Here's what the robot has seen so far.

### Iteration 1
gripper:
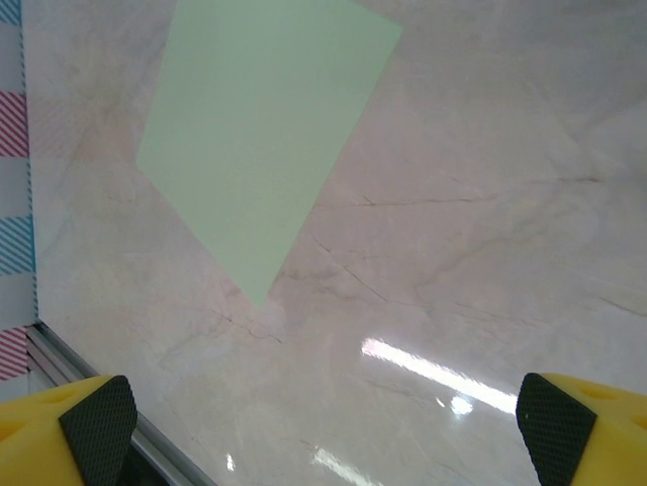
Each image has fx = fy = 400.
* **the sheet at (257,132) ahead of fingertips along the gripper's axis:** 19.2 centimeters.
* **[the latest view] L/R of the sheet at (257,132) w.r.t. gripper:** Left.

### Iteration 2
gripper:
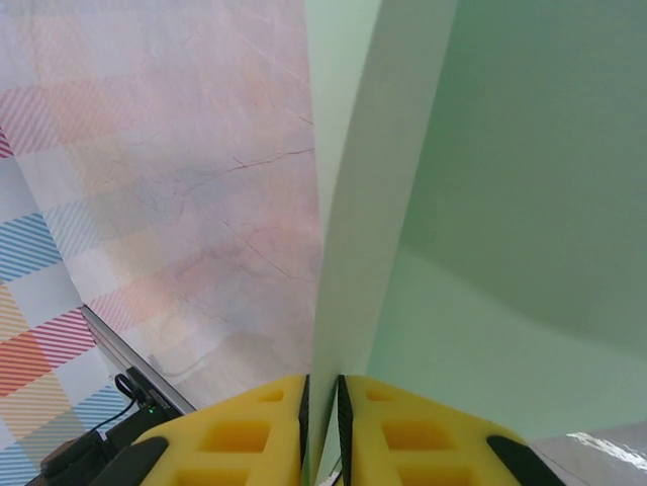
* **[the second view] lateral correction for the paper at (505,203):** Right.
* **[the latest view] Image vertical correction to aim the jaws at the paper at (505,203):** Up.
